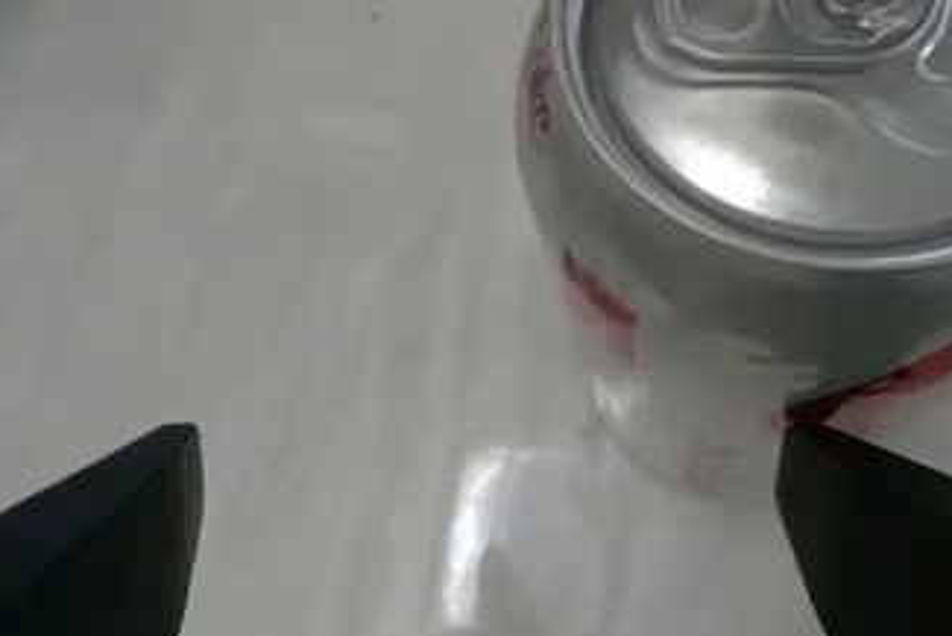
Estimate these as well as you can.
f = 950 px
Estimate the camera's range to the can at (859, 45). ~88 millimetres
The gripper must shift which way to line up with the can at (859, 45), left or right? right
up/down in my cam frame to face the can at (859, 45) up
